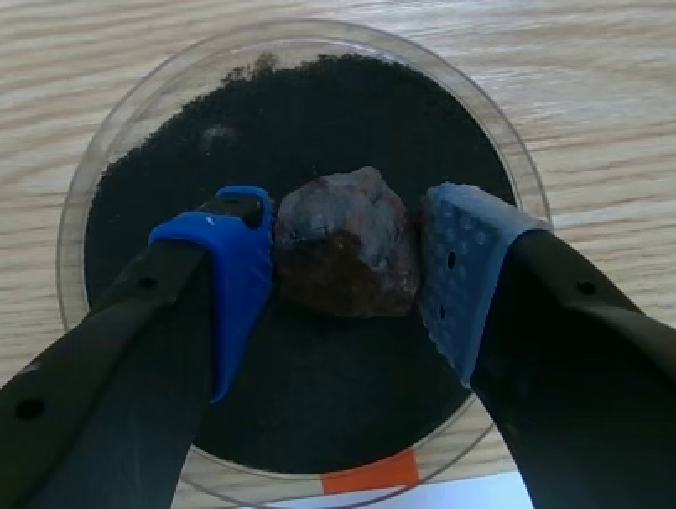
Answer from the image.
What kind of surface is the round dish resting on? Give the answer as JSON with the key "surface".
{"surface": "light wood-grain tabletop"}
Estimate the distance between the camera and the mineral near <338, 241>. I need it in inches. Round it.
5in
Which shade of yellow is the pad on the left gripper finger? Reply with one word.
Blue
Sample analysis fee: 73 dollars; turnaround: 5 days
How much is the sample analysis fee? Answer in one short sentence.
The sample analysis fee is 73 dollars.
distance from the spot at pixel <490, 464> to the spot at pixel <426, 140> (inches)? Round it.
3in
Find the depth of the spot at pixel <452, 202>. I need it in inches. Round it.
5in
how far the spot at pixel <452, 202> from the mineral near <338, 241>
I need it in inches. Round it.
1in
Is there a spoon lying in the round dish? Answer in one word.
No
